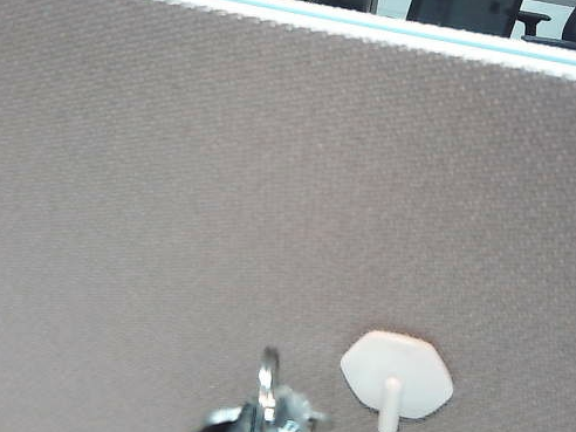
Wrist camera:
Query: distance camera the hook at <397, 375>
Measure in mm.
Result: ~151 mm
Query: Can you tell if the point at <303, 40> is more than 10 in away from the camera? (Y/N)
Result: N
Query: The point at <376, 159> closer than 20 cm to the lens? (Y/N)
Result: Y
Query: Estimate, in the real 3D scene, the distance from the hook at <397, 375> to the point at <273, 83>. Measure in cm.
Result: ~8.8 cm
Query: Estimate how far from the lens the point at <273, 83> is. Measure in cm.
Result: ~12.2 cm
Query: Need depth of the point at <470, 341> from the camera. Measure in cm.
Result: ~14.0 cm
